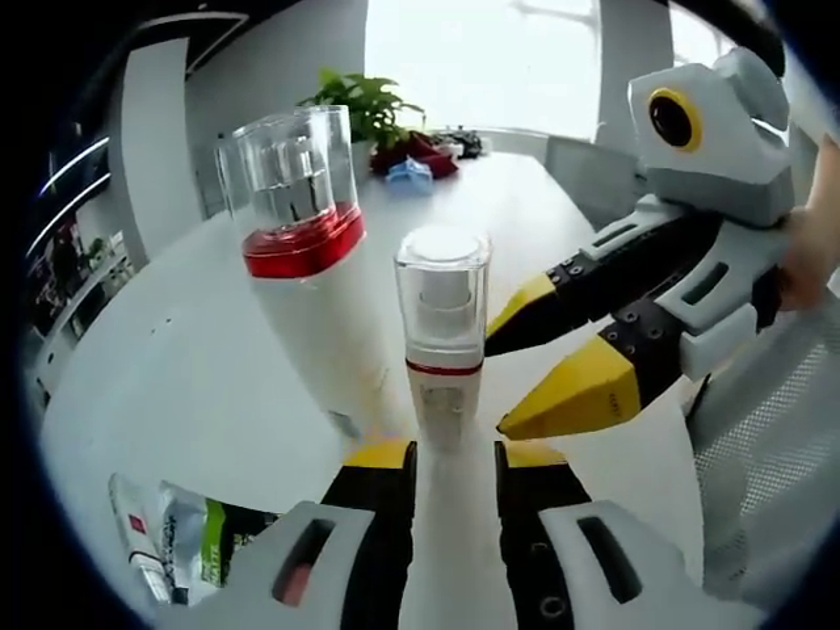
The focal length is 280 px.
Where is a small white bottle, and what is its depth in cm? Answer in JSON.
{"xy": [441, 261], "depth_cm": 7.6}
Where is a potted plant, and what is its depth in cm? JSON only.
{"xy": [374, 105], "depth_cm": 54.6}
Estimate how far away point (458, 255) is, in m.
0.08
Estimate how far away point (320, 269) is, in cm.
7.5
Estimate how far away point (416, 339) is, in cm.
9.0
